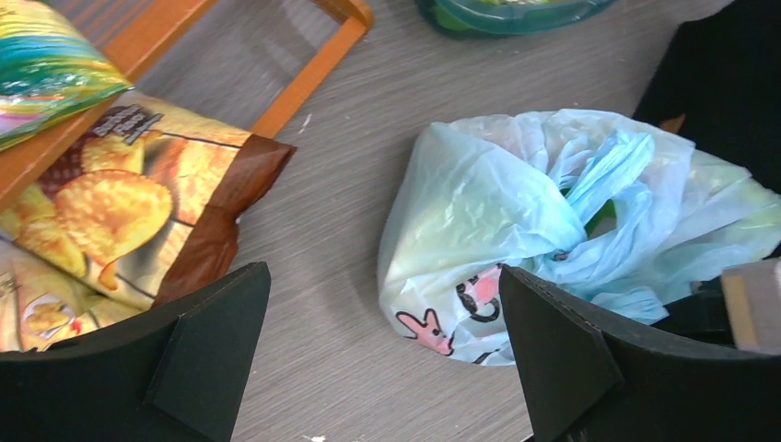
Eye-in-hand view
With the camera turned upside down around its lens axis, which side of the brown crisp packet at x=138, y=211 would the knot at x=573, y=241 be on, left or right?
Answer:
left
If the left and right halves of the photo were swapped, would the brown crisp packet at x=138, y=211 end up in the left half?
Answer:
no
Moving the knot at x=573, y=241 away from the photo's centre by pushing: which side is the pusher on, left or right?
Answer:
left
